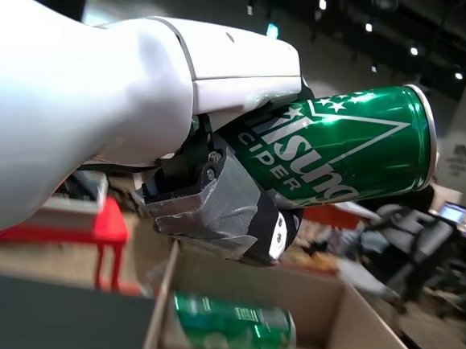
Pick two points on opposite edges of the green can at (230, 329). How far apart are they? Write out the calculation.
Physical size ≈ 13.3 cm
Endpoints: (169, 320), (294, 339)
Size in pixels = √((294 - 169)² + (339 - 320)²) = 126 px
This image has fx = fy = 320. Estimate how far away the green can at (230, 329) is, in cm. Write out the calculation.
Distance = focal length × physical size / size in pixels = 320 × 13.3 / 126 = 33.8 cm
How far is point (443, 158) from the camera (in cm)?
536.0
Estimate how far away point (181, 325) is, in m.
0.314
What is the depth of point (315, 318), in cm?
39.5
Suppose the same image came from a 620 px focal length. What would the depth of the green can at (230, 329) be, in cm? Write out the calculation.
Distance = focal length × physical size / size in pixels = 620 × 13.3 / 126 = 65.4 cm
